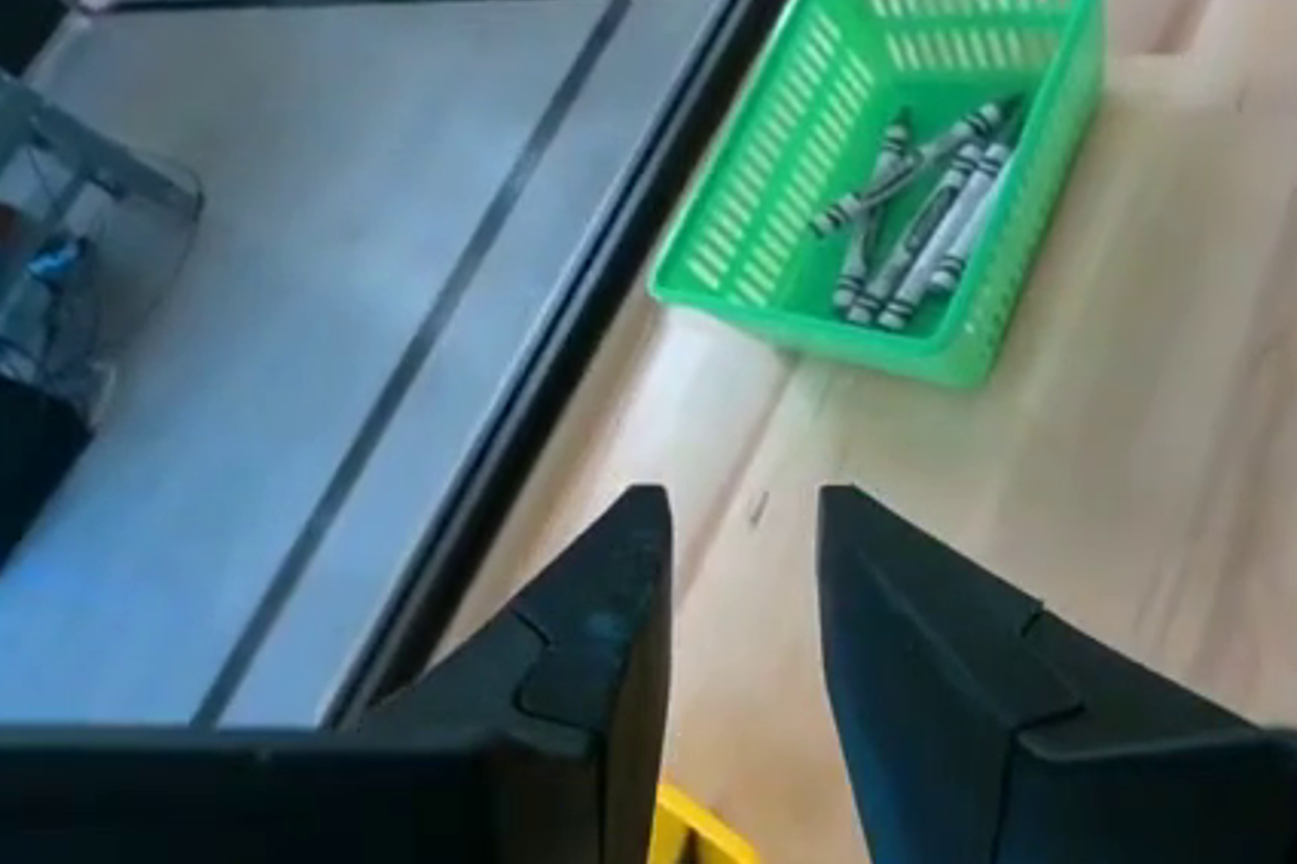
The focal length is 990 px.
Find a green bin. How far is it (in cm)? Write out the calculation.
Location: (923, 25)
Endpoints: (761, 67), (1061, 188)
Size in pixels = √((1061 − 761)² + (188 − 67)²) = 323 px
Physical size ≈ 11.5 cm
Distance = focal length × physical size ÷ size in pixels = 990 × 11.5 ÷ 323 = 35.2 cm
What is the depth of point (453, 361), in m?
1.882
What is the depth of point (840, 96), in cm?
38.5
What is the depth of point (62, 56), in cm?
444.6
